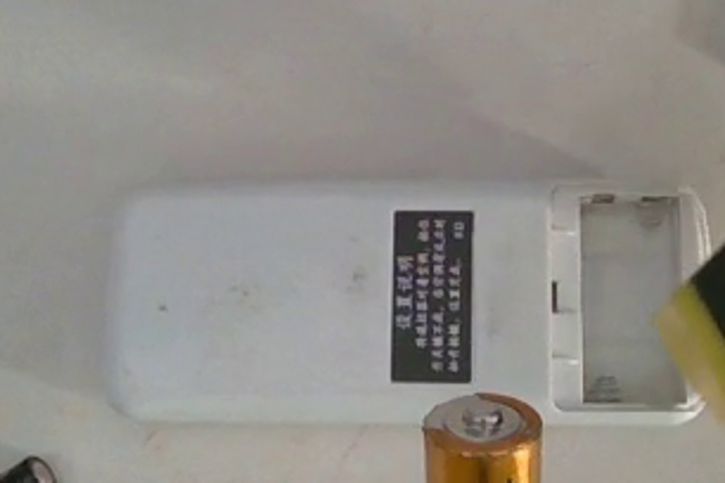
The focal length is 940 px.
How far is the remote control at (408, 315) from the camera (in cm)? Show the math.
True size ≈ 5.2 cm
Opposite edges: (408, 181), (408, 424)
Size in the image = 424 - 181 = 243 px
Distance = focal length · true size / size in the image = 940 · 5.2 / 243 = 20.1 cm
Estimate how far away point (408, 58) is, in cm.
22.7
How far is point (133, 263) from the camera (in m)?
0.20
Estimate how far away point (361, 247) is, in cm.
20.1
